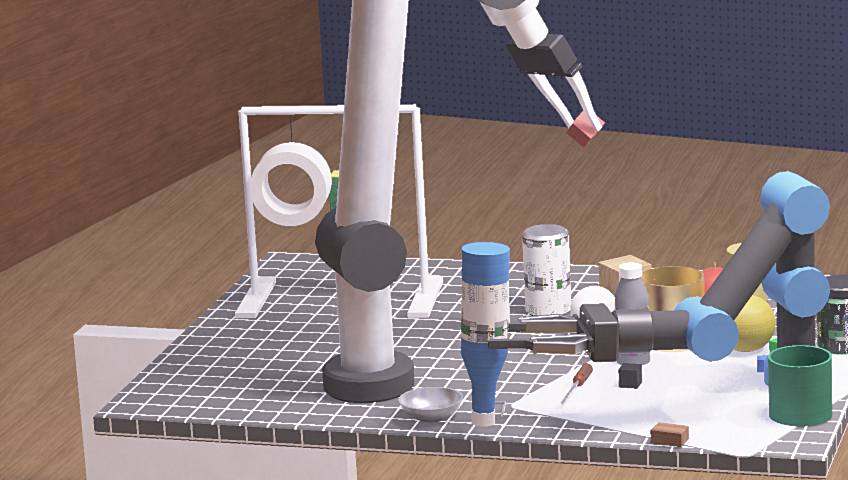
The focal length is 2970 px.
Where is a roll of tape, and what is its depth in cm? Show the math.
Position in the image: (278, 207)
Opposite edges: (270, 220), (310, 148)
Size in pixels = sqrt((310 - 270)^2 + (220 - 148)^2) = 82 px
True size ≈ 12.0 cm
Distance = focal length * true size / size in pixels = 2970 * 12.0 / 82 = 434.6 cm
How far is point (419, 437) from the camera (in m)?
3.83
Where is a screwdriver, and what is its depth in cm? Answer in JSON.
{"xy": [579, 379], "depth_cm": 395.9}
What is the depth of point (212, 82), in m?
7.66
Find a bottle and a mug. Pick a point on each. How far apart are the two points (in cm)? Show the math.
Bottle: at (484, 322), depth ≈ 373.5 cm
Mug: at (800, 385), depth ≈ 377.3 cm
Difference in the image plane ≈ 41.0 cm
Depth difference = 377.3 - 373.5 = 3.8 cm
Distance = sqrt(difference in the image plane^2 + depth difference^2) = sqrt(41.0^2 + 3.8^2) = 41.2 cm
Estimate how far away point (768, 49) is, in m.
7.52
